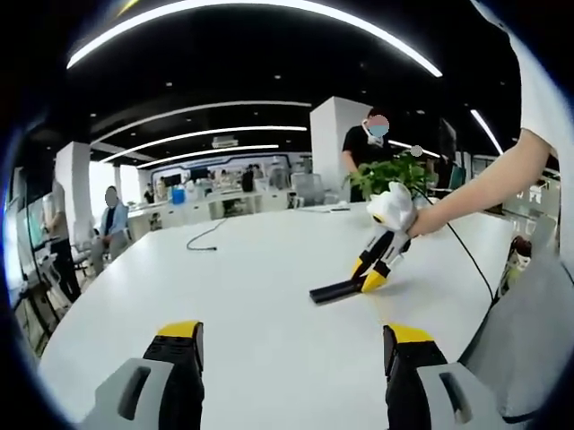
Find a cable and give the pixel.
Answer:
[205, 233]

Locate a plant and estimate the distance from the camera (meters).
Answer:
(387, 174), 0.689 meters

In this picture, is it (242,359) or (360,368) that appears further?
(242,359)

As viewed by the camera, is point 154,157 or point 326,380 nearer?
point 326,380

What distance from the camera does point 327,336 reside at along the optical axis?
0.785 ft

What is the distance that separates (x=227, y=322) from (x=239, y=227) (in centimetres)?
64.3

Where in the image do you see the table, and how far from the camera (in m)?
[251,296], 0.347 m

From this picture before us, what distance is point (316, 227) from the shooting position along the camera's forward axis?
30.26 inches

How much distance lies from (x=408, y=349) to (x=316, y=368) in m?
0.164

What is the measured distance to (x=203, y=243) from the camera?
0.665 m

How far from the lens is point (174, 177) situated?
3.884 metres

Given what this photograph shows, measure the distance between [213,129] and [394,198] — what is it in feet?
15.016

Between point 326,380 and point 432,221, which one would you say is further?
point 432,221

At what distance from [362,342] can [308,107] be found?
4.149 m

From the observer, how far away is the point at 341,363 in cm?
18.9

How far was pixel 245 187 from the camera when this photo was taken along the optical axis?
3349 millimetres

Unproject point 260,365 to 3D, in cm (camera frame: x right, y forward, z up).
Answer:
(-4.5, 19.3, -17.0)

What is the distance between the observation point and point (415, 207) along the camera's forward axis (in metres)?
0.287

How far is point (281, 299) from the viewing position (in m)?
0.335

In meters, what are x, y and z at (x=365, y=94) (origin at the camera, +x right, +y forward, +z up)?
(1.180, 2.478, 2.329)
